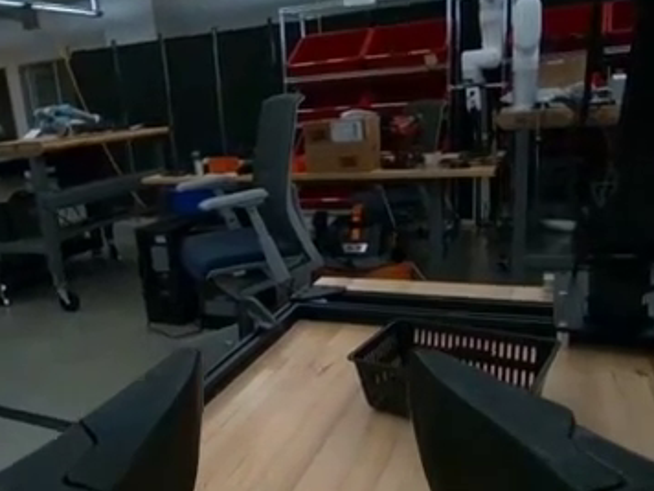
Looking at this photo, what's the depth of the point at column 101, row 70? Measure in feet. Format: JSON
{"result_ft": 15}
Estimate how far from the lens the point at column 54, row 331 is. Measure in feet. Format: JSON
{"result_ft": 10}
Is the camera closer to the point at column 188, row 232 than to the point at column 513, row 449? Format: JSON
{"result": false}
Relative to the camera, is the point at column 559, row 113 farther off than the point at column 223, row 335? Format: JSON
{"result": false}
So how far away from us is the point at column 188, row 322 in this picture? Measure in feet. Format: JSON
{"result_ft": 10}
